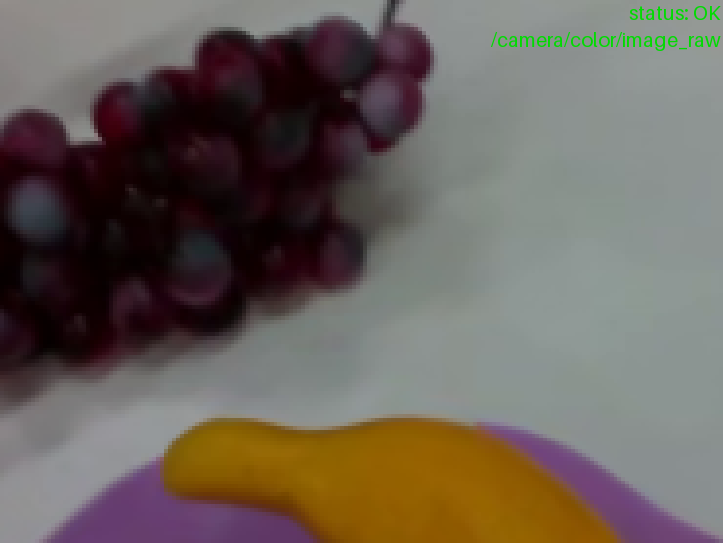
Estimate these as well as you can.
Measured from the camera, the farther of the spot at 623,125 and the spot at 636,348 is the spot at 623,125.
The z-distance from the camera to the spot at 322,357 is 31.4 centimetres.
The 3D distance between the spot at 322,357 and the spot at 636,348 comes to 8.3 centimetres.
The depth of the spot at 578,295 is 32.0 centimetres.
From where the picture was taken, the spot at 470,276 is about 32.8 centimetres away.
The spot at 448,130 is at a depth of 36.3 centimetres.
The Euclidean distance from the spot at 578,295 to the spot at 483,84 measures 8.7 centimetres.
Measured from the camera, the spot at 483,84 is 37.4 centimetres away.
